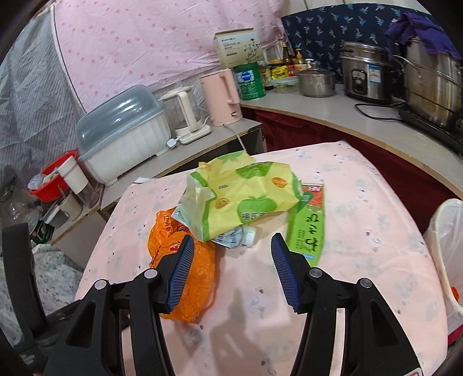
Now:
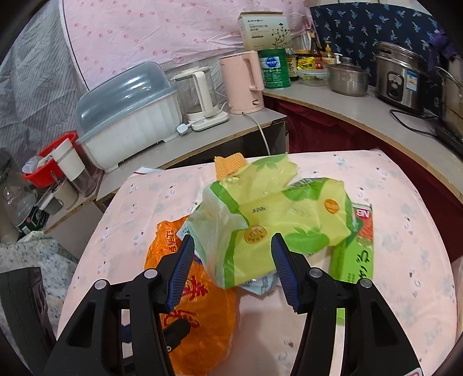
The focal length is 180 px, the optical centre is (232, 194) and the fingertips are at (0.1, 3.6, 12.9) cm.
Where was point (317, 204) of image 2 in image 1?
[264, 180]
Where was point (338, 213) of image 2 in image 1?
[286, 187]
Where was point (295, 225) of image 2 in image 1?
[249, 194]
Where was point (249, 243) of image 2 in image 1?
[218, 209]
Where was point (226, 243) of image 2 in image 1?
[202, 210]
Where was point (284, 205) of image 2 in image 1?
[240, 182]
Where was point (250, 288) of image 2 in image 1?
[222, 242]
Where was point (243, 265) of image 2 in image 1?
[215, 223]
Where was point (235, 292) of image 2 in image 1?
[213, 249]
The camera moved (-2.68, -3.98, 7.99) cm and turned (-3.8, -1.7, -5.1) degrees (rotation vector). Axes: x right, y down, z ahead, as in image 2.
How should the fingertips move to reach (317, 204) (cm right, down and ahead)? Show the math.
In image 1: (264, 180)
Lens distortion: too large to triangulate
Estimated depth ~ 15.3 cm
Right of the camera ~ 7.8 cm
Down from the camera ~ 0.9 cm
From the fingertips = (right, down, depth) - fingertips = (7.8, 0.9, 15.3) - (0.1, 3.6, 12.9) = (7.7, -2.7, 2.4) cm
Between the fingers? no
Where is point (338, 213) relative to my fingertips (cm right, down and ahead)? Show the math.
In image 1: (286, 187)
Lens distortion: too large to triangulate
Estimated depth ~ 16.5 cm
Right of the camera ~ 11.1 cm
Down from the camera ~ 2.0 cm
From the fingertips = (right, down, depth) - fingertips = (11.1, 2.0, 16.5) - (0.1, 3.6, 12.9) = (11.0, -1.6, 3.6) cm
Between the fingers? no
